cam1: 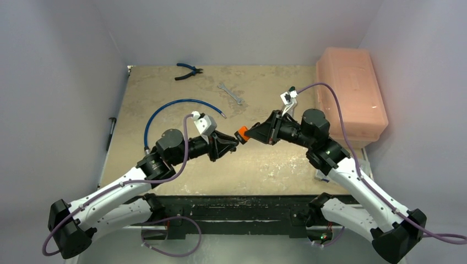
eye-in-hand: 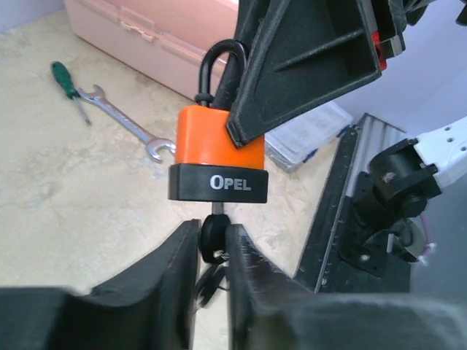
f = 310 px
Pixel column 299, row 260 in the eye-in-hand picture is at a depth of 17.8 in.
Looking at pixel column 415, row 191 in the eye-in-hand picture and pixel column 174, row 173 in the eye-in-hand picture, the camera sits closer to pixel column 174, row 173 in the eye-in-hand picture.
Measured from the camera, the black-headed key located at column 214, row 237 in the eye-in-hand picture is 5.4 in away.
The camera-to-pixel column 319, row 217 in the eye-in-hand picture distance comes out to 20.1 in.
